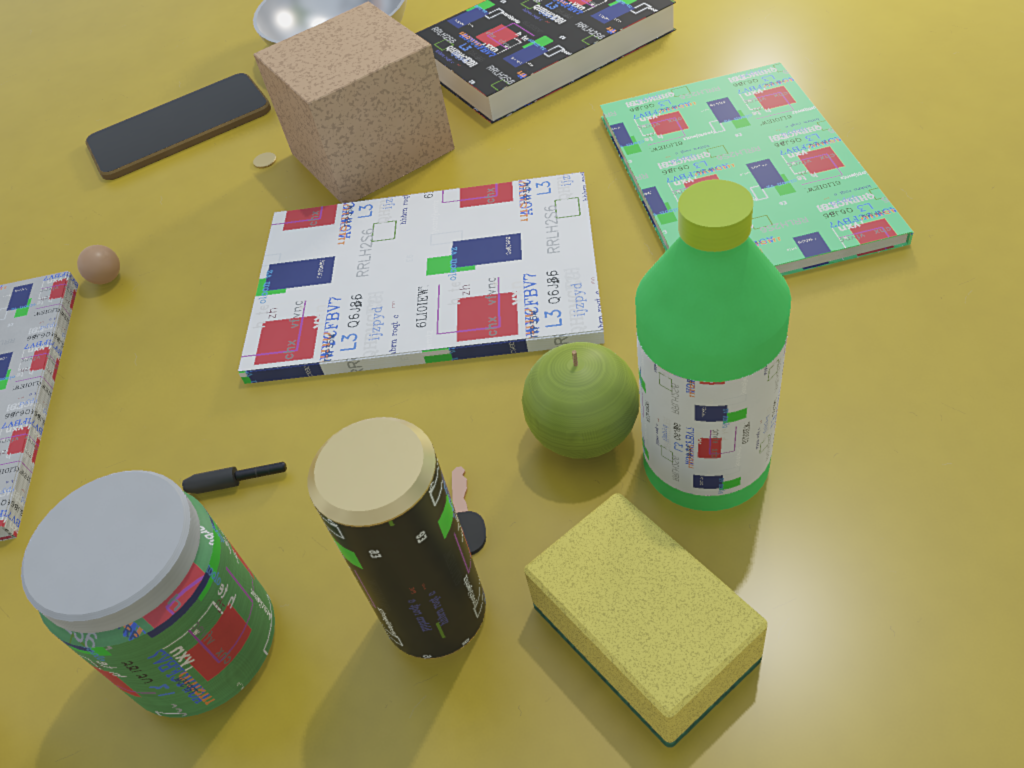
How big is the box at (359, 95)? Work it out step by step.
True size ≈ 12.9 cm
Edge pixels: (326, 21), (397, 178)
Size in pixels = √((397 − 326)² + (178 − 21)²) = 172 px
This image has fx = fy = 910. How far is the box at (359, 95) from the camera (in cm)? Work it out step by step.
Distance = focal length × true size ÷ size in pixels = 910 × 12.9 ÷ 172 = 68.2 cm
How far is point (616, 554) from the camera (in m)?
0.427
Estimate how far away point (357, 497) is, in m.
0.354
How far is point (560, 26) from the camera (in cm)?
77.4
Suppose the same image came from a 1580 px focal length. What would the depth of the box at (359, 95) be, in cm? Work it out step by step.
Distance = focal length × true size ÷ size in pixels = 1580 × 12.9 ÷ 172 = 118.5 cm
